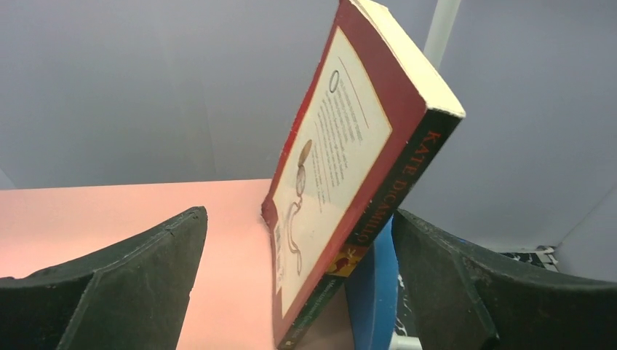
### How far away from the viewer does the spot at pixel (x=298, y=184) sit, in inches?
8.6 in

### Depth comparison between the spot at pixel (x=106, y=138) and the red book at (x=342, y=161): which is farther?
The spot at pixel (x=106, y=138)

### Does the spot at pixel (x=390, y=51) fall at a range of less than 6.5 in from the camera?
Yes

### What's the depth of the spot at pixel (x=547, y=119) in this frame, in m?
0.518 m

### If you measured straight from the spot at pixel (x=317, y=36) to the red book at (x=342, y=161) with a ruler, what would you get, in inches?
12.8 in

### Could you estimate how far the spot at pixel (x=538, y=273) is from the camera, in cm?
7.2 cm

